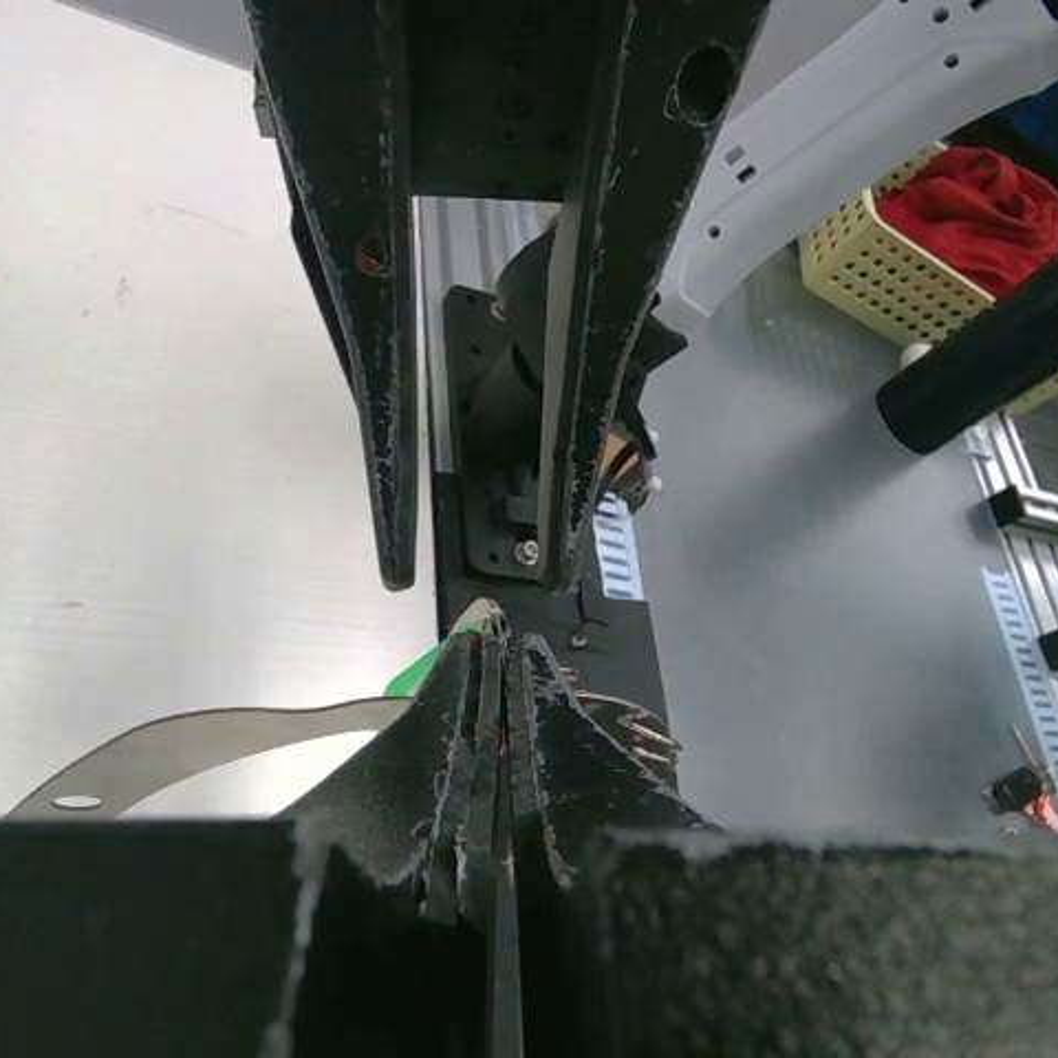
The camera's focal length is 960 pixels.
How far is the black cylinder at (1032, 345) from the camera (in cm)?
68.6
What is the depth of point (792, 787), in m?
0.549
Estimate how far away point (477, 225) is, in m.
0.640
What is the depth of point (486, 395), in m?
0.533
